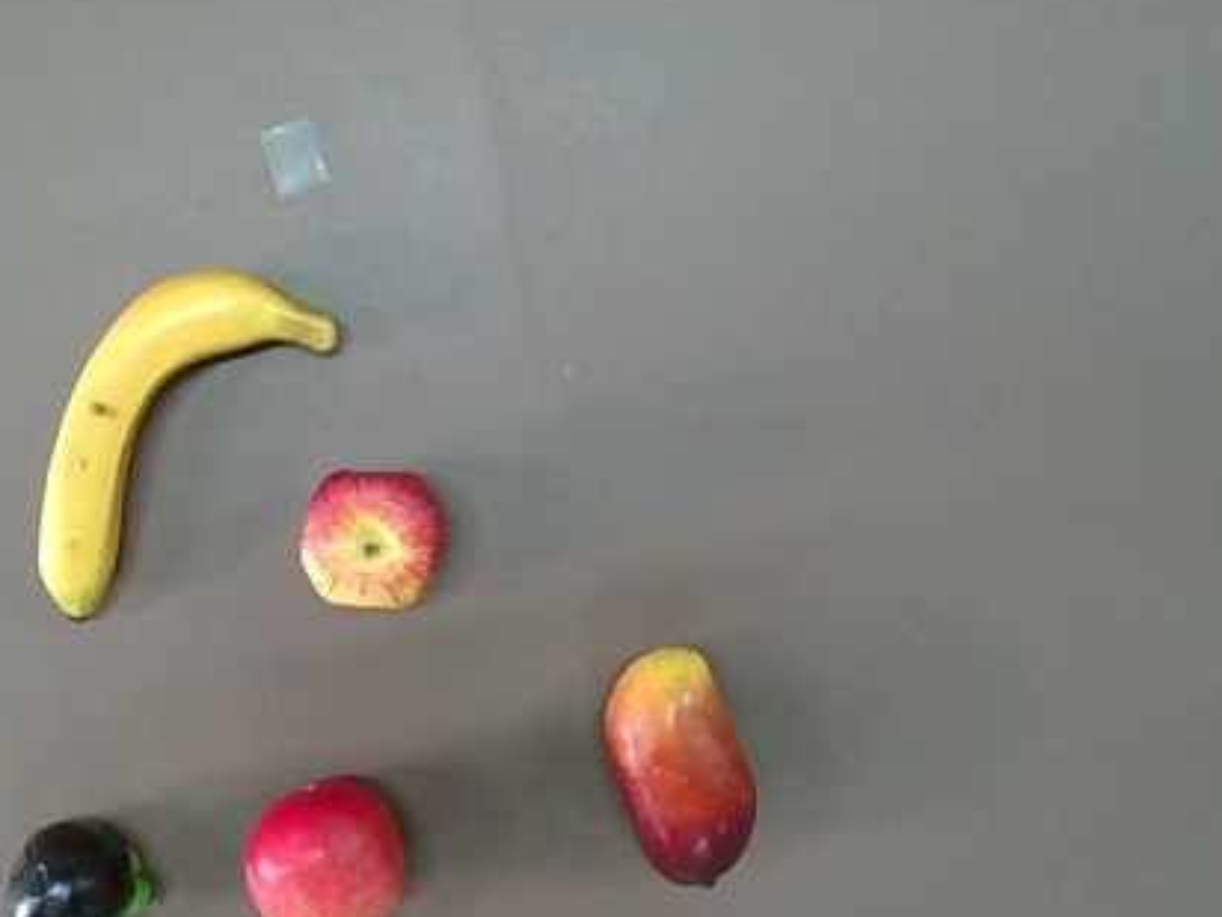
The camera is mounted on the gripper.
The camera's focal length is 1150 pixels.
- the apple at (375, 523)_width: 6 cm
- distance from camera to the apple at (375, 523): 51 cm
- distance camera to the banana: 52 cm
